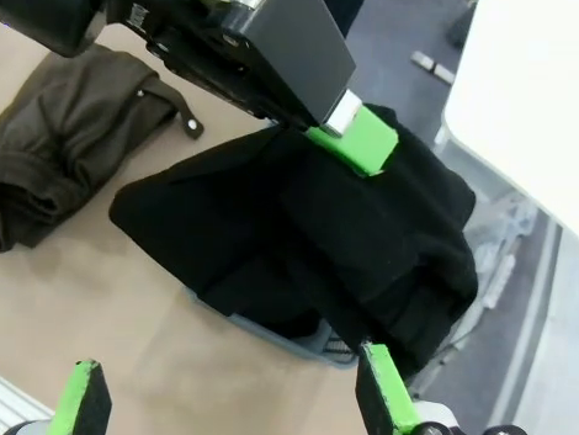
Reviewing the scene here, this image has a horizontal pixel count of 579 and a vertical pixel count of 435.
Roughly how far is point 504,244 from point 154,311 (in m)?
1.604

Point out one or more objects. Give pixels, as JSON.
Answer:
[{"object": "garment", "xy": [277, 238]}]

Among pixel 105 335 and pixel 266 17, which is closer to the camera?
pixel 266 17

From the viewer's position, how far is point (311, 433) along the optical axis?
56.1 cm

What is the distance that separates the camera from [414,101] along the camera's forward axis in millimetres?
1946

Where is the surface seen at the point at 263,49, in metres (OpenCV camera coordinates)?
(-0.007, -0.046, 0.117)

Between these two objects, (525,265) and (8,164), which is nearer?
(8,164)

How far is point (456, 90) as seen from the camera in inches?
33.08

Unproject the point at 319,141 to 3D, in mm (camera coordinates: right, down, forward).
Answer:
(13, -32, 184)

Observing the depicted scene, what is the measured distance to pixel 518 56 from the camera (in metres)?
0.945

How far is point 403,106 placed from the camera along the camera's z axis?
191.9cm

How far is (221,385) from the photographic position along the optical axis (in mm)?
555

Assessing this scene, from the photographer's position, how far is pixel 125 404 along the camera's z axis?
1.695 feet

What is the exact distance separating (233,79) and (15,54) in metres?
0.706

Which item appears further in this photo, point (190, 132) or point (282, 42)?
point (190, 132)

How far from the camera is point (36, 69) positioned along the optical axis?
59.1 cm

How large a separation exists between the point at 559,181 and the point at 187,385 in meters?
0.830

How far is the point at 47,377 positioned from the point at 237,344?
26.2 centimetres
